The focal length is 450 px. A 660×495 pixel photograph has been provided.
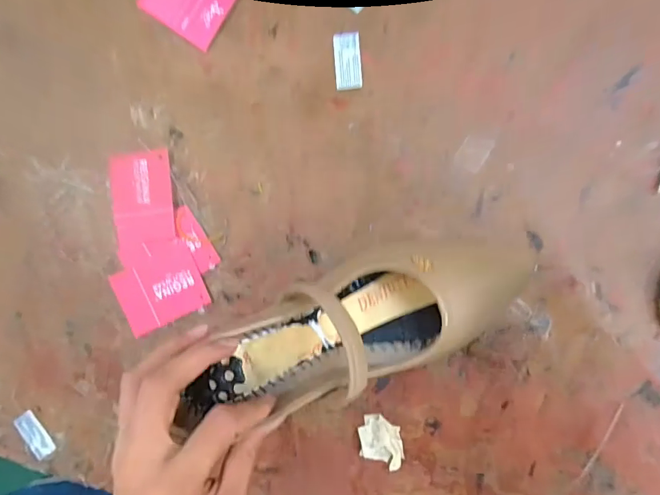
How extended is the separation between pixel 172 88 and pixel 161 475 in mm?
292

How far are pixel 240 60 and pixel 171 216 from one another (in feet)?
0.457

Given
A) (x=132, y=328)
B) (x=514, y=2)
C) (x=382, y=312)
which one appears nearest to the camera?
(x=382, y=312)

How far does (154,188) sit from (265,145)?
0.099m

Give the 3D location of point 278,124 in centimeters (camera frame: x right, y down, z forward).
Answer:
(-4.1, -9.8, 36.5)

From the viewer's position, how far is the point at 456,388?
350mm

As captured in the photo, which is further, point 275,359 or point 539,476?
point 539,476

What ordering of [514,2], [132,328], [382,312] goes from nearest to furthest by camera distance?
[382,312]
[514,2]
[132,328]

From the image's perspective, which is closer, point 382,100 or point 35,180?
point 382,100

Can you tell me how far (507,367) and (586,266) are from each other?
9.5 cm

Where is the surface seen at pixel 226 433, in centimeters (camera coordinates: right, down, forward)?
(-5.3, 9.5, 23.3)

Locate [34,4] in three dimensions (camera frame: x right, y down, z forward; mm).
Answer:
(-256, -211, 402)

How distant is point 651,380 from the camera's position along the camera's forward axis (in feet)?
1.068

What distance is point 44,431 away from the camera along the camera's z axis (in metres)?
0.401

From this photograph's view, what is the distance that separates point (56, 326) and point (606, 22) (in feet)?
1.626

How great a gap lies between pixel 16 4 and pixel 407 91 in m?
0.348

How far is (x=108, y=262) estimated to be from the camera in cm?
38.5

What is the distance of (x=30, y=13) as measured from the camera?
15.75 inches

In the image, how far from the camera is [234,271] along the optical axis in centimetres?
37.2

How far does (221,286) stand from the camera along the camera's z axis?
1.223ft

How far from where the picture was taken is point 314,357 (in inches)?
11.81

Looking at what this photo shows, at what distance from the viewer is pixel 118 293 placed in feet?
1.259

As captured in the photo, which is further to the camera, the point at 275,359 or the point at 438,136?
the point at 438,136
